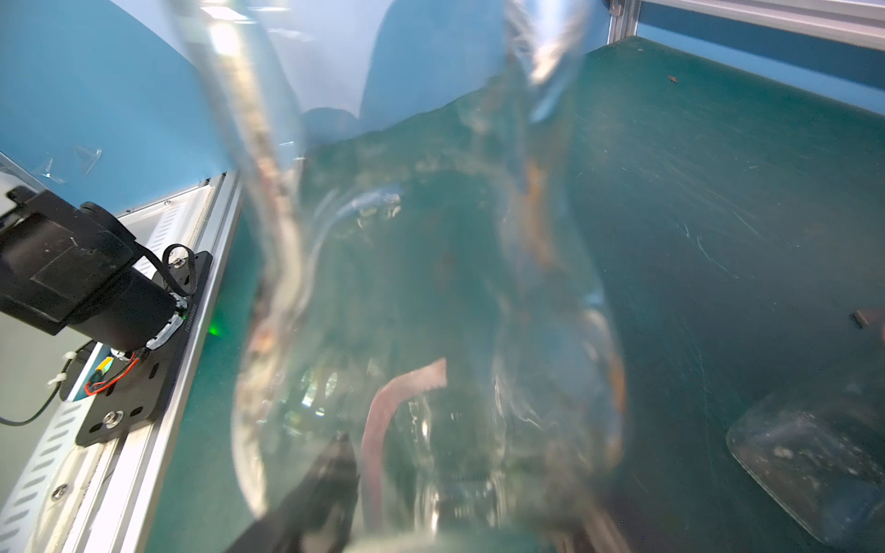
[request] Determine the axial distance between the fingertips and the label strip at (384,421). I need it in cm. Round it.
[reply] Around 9 cm to go.
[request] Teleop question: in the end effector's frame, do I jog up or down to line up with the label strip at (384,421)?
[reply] Move down.
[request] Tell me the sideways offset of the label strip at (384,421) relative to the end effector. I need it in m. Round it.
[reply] 0.05 m left, approximately.
